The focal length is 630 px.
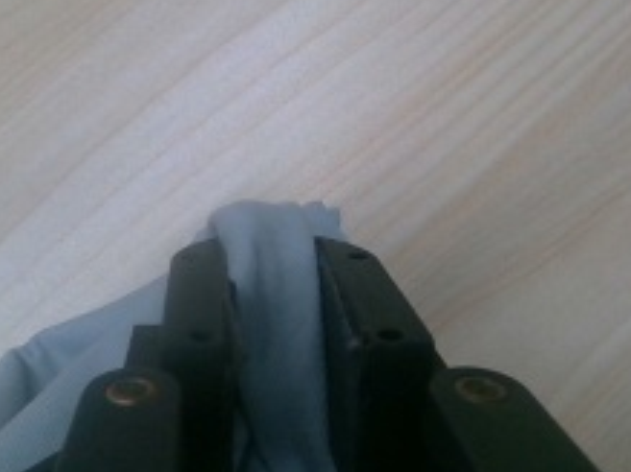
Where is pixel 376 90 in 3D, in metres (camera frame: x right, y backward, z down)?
(0.017, -0.190, -0.043)

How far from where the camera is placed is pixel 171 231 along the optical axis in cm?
17.6

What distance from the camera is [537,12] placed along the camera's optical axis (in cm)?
20.2

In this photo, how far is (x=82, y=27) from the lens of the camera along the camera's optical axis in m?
0.18

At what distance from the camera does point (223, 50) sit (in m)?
0.18

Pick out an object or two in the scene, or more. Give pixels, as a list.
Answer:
- cloth (275, 341)

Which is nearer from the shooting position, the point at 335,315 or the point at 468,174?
the point at 335,315

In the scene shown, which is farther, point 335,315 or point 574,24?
point 574,24

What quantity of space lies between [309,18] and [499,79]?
59mm

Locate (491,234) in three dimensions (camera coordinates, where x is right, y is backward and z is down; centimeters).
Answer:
(5.0, -19.2, 0.0)

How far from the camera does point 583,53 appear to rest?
0.20 meters

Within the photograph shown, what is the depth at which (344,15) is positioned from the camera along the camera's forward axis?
191 millimetres

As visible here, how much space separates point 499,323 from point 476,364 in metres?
0.01

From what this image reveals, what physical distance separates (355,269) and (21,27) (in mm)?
136

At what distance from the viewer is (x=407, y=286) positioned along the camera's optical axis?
0.613 ft

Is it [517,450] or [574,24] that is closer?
[517,450]

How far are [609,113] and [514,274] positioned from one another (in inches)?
2.21

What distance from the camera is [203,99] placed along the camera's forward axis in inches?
7.14
